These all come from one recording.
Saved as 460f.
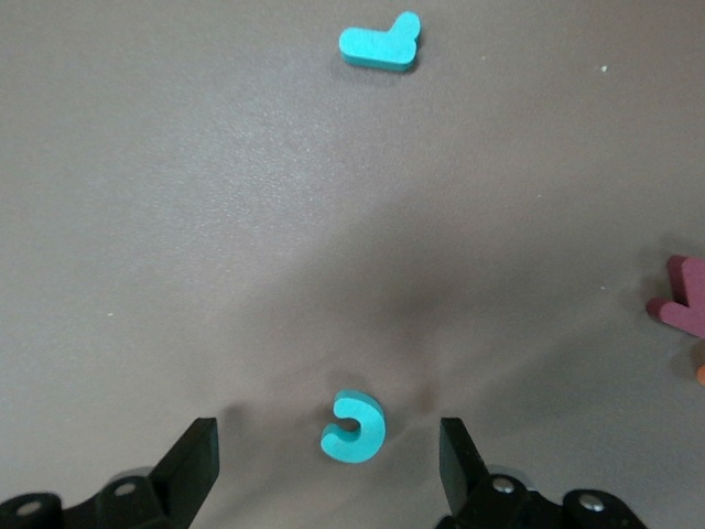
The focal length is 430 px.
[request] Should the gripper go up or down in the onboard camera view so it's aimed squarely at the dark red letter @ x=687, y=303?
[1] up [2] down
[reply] [1] up
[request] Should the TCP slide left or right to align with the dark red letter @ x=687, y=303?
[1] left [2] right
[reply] [2] right
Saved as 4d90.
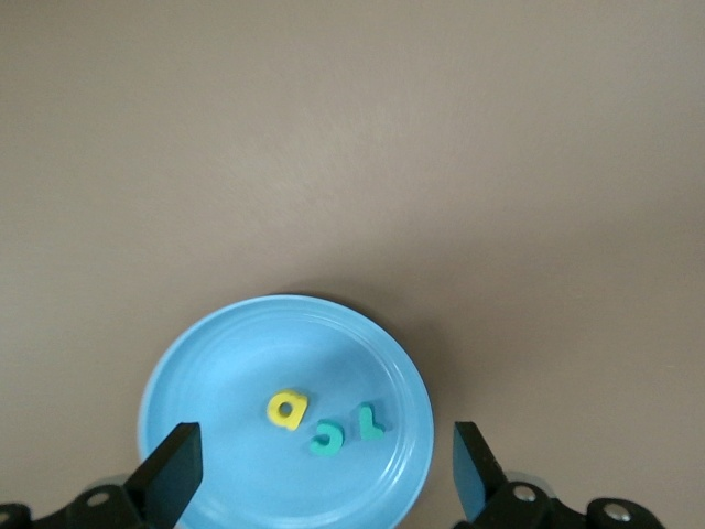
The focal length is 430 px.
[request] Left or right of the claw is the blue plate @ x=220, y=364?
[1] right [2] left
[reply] [2] left
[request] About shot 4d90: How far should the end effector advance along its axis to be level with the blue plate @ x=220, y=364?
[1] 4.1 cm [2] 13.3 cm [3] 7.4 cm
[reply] [2] 13.3 cm
